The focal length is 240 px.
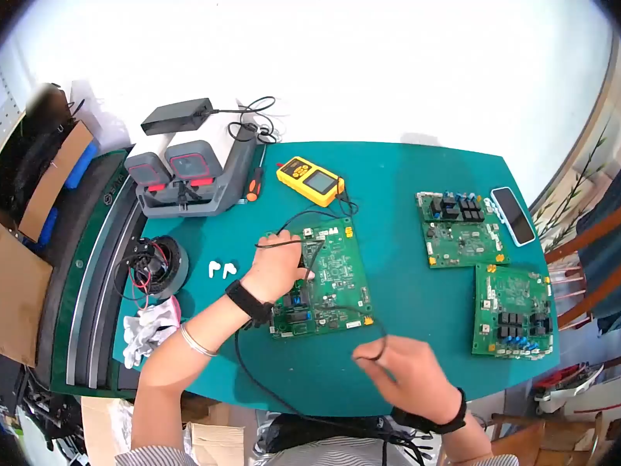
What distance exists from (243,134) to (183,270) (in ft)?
1.074

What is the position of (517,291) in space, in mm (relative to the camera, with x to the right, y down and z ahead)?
(394, 109, 316)

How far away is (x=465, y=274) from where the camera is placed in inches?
14.42

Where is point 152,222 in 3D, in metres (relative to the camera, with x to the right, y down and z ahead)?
(-0.404, -0.028, 0.512)

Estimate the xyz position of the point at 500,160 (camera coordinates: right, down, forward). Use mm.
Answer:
(545, -211, 502)

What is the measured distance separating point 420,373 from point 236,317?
0.213 m

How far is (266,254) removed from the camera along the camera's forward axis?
320mm

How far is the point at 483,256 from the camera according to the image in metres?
0.378

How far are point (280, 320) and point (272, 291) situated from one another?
108 millimetres

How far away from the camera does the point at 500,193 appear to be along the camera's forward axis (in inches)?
20.13

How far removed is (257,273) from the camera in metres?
0.289

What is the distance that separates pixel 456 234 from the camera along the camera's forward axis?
410mm

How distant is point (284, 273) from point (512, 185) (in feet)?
2.047

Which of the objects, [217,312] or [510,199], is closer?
[217,312]

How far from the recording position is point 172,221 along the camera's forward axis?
0.503m

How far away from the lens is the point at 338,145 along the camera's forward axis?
0.564 metres

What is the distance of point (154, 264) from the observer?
377 millimetres

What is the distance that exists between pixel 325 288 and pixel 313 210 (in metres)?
0.150

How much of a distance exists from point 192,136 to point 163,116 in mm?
107
